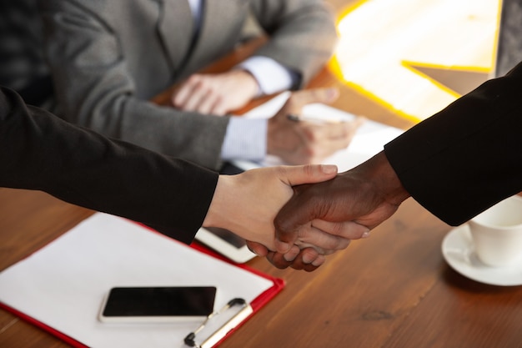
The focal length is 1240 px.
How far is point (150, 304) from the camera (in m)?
1.480
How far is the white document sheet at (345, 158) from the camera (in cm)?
182.5
